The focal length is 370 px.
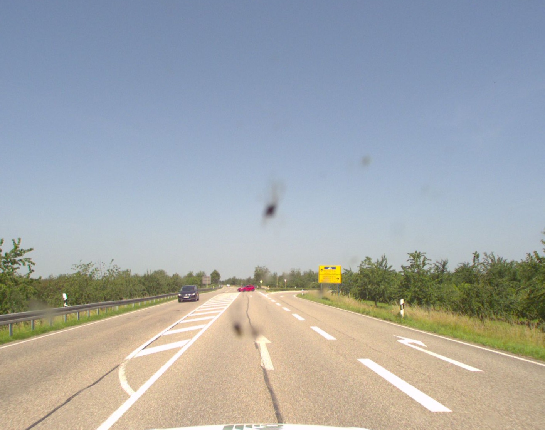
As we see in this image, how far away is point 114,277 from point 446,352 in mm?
36639

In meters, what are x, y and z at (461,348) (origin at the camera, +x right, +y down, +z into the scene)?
(4.86, 3.41, 9.54)

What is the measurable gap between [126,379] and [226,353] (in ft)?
9.07

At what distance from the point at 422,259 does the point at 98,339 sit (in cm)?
3406

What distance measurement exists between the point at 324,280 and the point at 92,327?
26882 millimetres

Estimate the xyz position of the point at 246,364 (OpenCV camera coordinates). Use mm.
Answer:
(-541, 2943, 7098)

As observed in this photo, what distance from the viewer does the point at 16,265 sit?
22.1 m

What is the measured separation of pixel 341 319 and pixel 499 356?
31.1 ft

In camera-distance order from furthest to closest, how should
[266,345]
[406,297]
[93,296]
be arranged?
[406,297] > [93,296] > [266,345]

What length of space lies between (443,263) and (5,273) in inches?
2492

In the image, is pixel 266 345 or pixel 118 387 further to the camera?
pixel 266 345

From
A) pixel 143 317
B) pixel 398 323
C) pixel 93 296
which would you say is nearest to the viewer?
pixel 398 323

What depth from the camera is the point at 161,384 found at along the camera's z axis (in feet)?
18.0

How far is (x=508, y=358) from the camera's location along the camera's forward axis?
322 inches

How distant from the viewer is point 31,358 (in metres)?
7.82

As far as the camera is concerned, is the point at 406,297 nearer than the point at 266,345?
No

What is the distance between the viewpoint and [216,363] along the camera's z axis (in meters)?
7.16

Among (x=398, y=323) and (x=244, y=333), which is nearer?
(x=244, y=333)

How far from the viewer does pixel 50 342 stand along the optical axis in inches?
408

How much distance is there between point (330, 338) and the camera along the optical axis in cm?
1062

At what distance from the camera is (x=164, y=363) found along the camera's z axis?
706 cm

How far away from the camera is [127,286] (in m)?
44.8

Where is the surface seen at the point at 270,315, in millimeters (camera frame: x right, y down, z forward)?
(-133, 5228, 19096)
